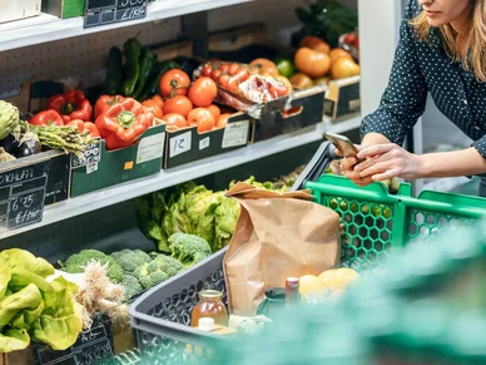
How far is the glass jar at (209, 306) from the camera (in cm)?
218.4
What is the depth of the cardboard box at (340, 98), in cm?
408.6
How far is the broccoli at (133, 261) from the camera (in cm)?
348.6
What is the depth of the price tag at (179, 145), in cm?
358.6
